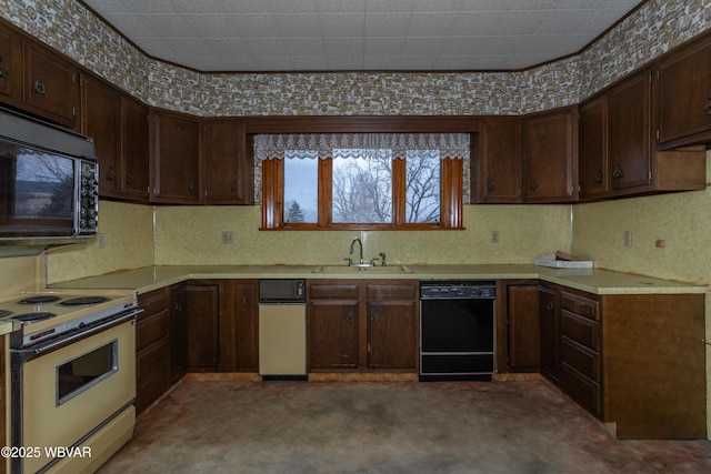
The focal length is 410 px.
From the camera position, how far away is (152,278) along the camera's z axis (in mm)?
3031

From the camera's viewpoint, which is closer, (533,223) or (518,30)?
(518,30)

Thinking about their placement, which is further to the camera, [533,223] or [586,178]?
[533,223]

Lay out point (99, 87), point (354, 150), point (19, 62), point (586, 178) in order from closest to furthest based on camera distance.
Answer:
point (19, 62) < point (99, 87) < point (586, 178) < point (354, 150)

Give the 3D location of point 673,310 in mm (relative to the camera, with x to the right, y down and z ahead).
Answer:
(1896, 437, 2457)

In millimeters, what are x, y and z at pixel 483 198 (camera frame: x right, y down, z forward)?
(1140, -345, 3664)

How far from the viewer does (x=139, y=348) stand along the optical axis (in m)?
2.65

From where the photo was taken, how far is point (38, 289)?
2480 mm

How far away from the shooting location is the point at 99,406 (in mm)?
2088

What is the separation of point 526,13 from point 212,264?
10.9 ft

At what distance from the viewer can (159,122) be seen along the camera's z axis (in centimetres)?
336

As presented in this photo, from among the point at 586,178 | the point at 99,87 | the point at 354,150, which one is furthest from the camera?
the point at 354,150

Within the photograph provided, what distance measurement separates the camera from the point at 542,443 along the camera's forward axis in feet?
7.93

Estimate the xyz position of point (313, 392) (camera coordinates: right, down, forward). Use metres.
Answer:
(-0.32, 1.20, 3.18)

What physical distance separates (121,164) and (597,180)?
137 inches

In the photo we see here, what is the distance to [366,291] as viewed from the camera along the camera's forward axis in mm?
3377

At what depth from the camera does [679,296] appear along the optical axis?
8.06 feet

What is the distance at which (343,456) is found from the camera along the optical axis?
229cm

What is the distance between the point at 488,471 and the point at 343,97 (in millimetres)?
3100

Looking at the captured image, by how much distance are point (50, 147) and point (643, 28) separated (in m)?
3.59

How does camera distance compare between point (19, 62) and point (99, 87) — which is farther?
point (99, 87)

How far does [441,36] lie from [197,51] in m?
1.97

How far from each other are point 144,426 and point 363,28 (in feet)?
10.2
